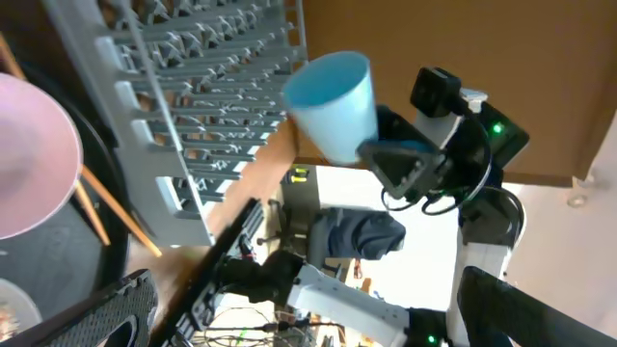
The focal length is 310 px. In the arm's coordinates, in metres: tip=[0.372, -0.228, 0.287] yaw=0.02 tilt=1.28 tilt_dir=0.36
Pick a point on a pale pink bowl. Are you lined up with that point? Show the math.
Pale pink bowl: at (40, 138)
Where the gripper would land if lowered vertically: left of the picture
Error right in the picture ≈ 0.101 m
Error up in the picture ≈ 0.040 m
Picture right, in the arm's axes = (cos(yaw), sin(yaw)) = (cos(0.02), sin(0.02)) = (1.000, 0.020)
Picture up, in the arm's axes = (-sin(yaw), cos(yaw)) = (-0.020, 1.000)
Move = error right · picture right + error up · picture up = 0.101 · (1.000, 0.020) + 0.040 · (-0.020, 1.000) = (0.100, 0.042) m
Goal = tip + move = (0.372, -0.228) + (0.100, 0.042) = (0.472, -0.186) m
Distance to move = √(0.100² + 0.042²) = 0.108 m
Lined up (within 0.02 m)? 0.108 ≥ 0.02, so no
